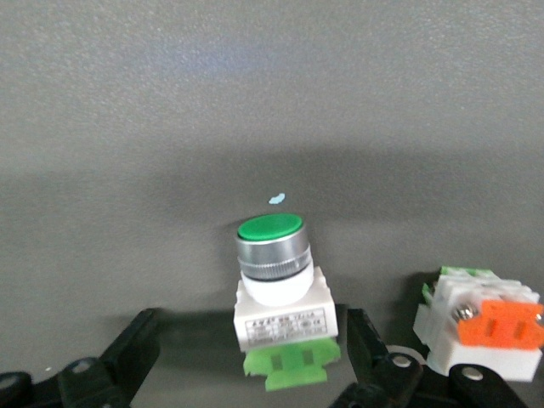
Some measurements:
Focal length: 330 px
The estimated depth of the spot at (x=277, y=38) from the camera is 118 mm.
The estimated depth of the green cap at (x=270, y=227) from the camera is 121 mm.
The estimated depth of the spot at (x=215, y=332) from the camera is 151 mm.
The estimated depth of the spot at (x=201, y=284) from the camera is 143 mm.
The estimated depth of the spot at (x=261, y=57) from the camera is 120 mm.
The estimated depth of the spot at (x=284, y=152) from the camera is 129 mm.
